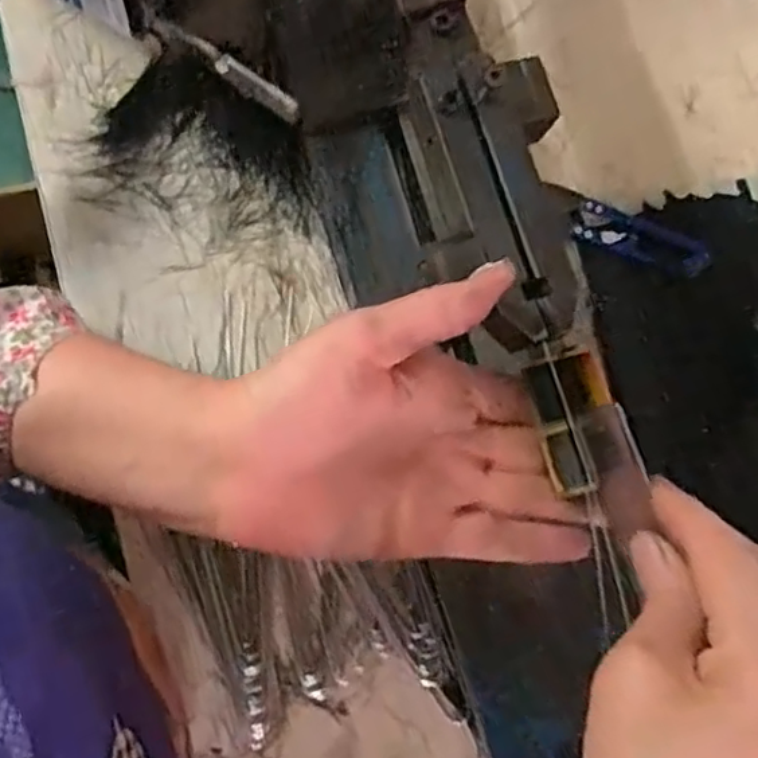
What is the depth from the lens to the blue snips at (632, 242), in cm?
46.2
